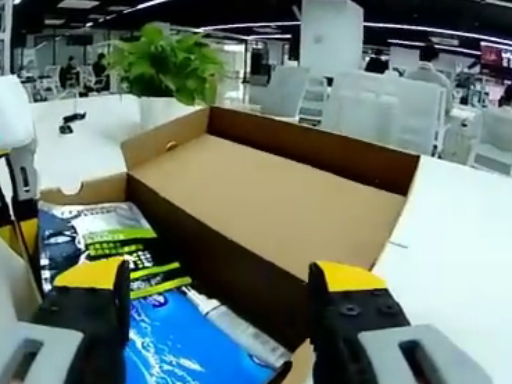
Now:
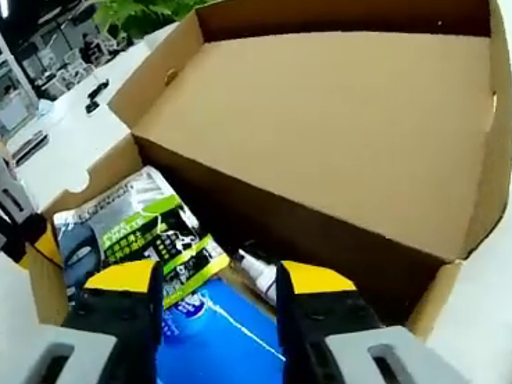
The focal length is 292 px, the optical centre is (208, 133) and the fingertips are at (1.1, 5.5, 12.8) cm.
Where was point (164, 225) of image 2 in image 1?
[141, 245]
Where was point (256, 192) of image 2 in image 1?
[224, 241]
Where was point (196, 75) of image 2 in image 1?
[193, 154]
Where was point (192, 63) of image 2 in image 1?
[191, 143]
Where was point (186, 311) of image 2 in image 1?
[153, 304]
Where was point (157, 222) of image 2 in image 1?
[135, 242]
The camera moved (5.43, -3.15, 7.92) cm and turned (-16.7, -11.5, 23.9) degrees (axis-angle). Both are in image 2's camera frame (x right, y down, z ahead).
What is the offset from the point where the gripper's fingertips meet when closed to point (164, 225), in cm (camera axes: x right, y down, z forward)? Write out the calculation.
Match in image 1: (141, 245)
Lens distortion: small
Without the rotation = (141, 245) rotated by (16.7, 11.5, -23.9) degrees = (232, 160)
Parallax in x = 232 - 164 = 68 px
Pixels from centre = 232 - 208 = 24 px
Depth = (focal length · move right - pixels from centre · move ahead) / parallax = (292 · 5.43 - 24 · 7.92) / 68 = (1585.56 - 190.08) / 68 = 1395.48 / 68 = 20.5 cm
Right of the camera ≈ -3.2 cm
Down from the camera ≈ 6.8 cm
From the fingertips = (right, down, depth) - fingertips = (-3.2, 6.8, 20.5) - (1.1, 5.5, 12.8) = (-4.3, 1.3, 7.7) cm
Would the fingertips close on that exact spot? no
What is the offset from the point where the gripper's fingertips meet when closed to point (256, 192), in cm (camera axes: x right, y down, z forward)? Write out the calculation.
Match in image 1: (224, 241)
Lens distortion: too large to triangulate
Depth ≈ 15.6 cm
Right of the camera = (x - centre x) · depth / focal length = (256 - 208) · 15.6 / 292 = 2.6 cm
Down from the camera = (y - centre y) · depth / focal length = (192 - 133) · 15.6 / 292 = 3.2 cm
From the fingertips = (right, down, depth) - fingertips = (2.6, 3.2, 15.6) - (1.1, 5.5, 12.8) = (1.5, -2.3, 2.8) cm
Would the fingertips close on that exact spot? no
